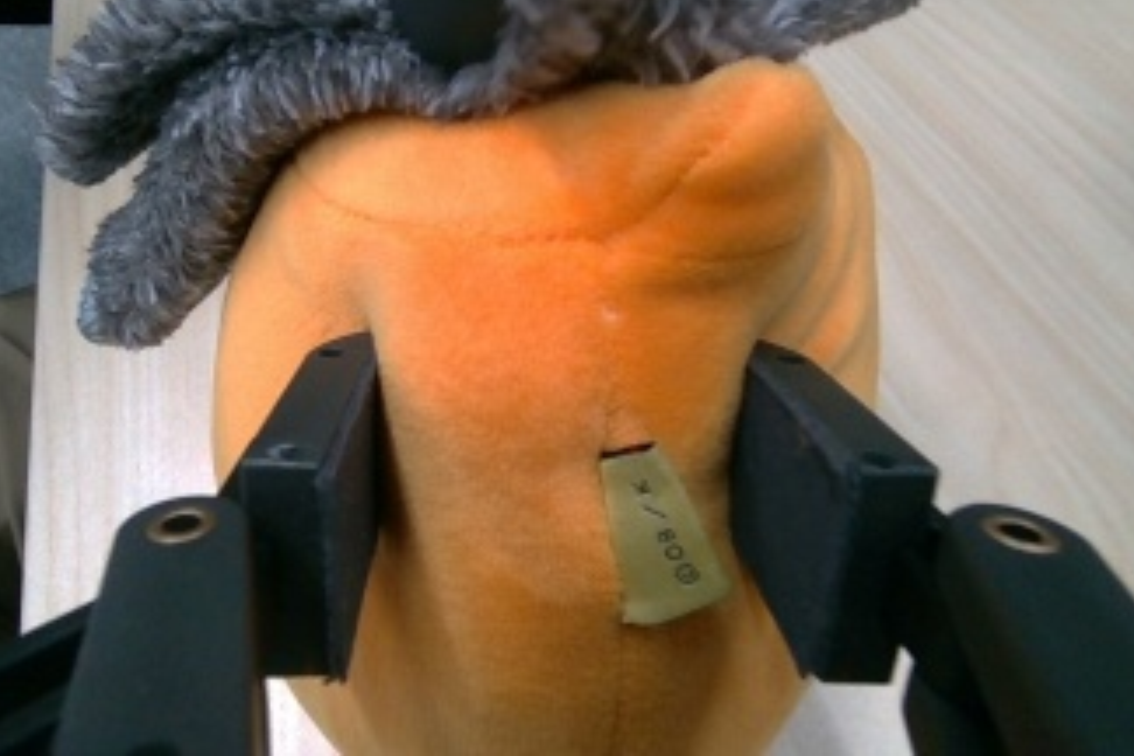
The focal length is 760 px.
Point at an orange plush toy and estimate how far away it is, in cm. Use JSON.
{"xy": [572, 211], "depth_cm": 8.8}
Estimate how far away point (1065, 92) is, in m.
0.30
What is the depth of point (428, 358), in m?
0.09
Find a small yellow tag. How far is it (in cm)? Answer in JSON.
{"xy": [673, 579], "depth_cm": 8.0}
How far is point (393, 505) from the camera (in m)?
0.09
